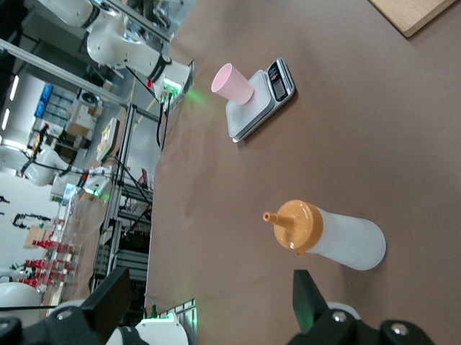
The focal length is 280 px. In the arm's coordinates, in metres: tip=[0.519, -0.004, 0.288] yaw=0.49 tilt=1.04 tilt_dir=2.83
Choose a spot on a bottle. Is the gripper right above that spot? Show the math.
Bottle: at (351, 241)
Where the gripper would land: (410, 303)
Offset right in the image ≈ -0.017 m
Offset up in the image ≈ 0.064 m
Image right, in the arm's axes = (cos(yaw), sin(yaw)) = (cos(0.49), sin(0.49)) = (0.882, 0.471)
Image up, in the arm's axes = (-sin(yaw), cos(yaw)) = (-0.471, 0.882)
Move = offset right × image right + offset up × image up = -0.017 × (0.882, 0.471) + 0.064 × (-0.471, 0.882) = (-0.045, 0.048) m
Target = tip + move = (0.519, -0.004) + (-0.045, 0.048) = (0.474, 0.044) m
Distance to move = √((-0.045)² + 0.048²) = 0.066 m
Lined up (within 0.02 m)? 0.066 ≥ 0.02, so no
